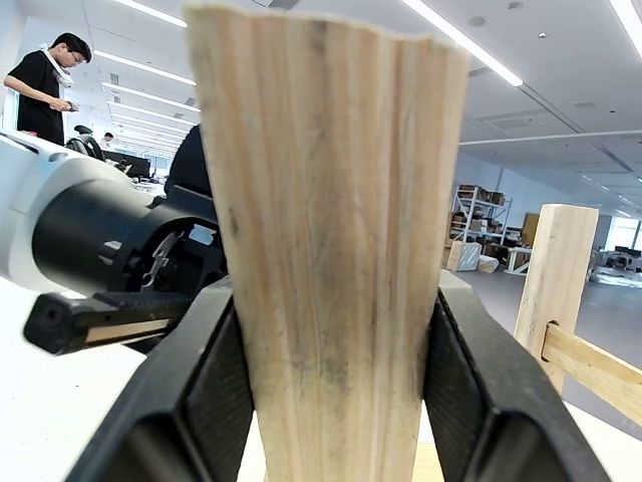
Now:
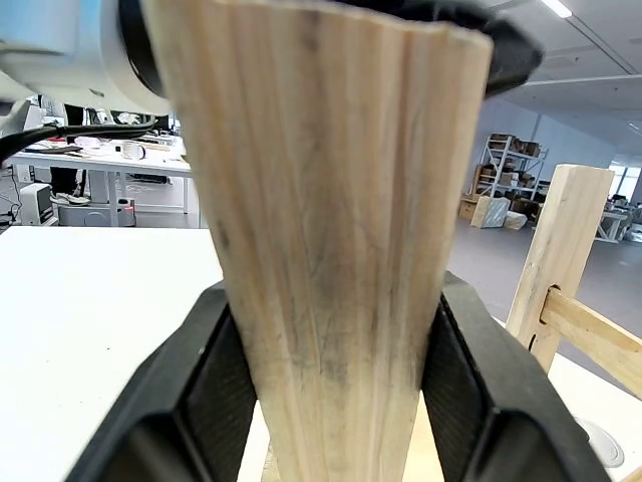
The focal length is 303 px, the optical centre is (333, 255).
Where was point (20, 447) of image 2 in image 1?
out of view
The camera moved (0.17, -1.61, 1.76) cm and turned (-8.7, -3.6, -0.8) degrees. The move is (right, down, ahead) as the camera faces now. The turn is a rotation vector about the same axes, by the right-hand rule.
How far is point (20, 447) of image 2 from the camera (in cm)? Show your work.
Same point in image 1: out of view, so can't triangulate
Depth by eye ≈ 19.7 cm
